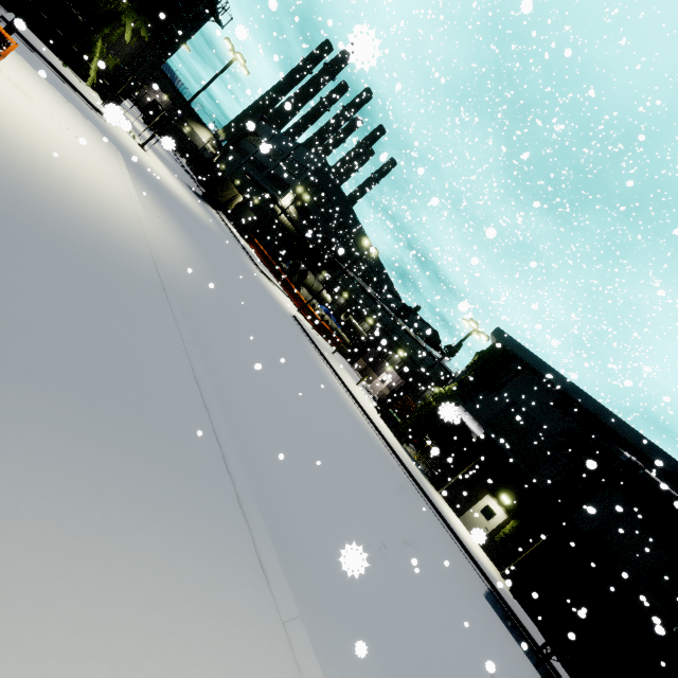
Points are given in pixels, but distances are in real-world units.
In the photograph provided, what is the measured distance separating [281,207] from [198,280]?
35.2 metres

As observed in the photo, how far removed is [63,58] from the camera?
2267cm

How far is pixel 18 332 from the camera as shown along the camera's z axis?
3584 millimetres

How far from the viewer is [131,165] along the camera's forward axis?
17703 mm

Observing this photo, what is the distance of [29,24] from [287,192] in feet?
88.6

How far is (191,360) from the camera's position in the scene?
20.9 feet

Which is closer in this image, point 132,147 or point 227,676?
point 227,676

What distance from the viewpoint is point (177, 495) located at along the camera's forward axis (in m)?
3.76

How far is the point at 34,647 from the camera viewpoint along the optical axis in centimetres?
201

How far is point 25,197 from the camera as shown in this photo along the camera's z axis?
18.9ft

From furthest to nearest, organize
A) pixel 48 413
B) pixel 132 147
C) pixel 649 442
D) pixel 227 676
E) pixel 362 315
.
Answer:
1. pixel 362 315
2. pixel 132 147
3. pixel 649 442
4. pixel 48 413
5. pixel 227 676

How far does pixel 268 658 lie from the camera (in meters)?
3.22

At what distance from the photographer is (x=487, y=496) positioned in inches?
818

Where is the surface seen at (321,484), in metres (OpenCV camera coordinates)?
(-0.41, 3.44, 8.00)

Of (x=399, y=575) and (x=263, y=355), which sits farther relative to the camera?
(x=263, y=355)

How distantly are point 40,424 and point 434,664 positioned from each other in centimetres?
765

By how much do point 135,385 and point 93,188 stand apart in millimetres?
7568

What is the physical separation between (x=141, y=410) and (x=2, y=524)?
2.02 metres

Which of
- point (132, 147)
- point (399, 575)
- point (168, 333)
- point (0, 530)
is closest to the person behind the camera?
point (0, 530)

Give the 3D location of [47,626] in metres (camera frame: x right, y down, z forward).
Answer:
(-1.82, 1.80, 2.12)

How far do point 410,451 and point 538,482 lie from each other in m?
8.59

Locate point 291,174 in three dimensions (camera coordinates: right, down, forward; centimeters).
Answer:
(-651, -2275, 4681)

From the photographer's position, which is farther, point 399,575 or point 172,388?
point 399,575
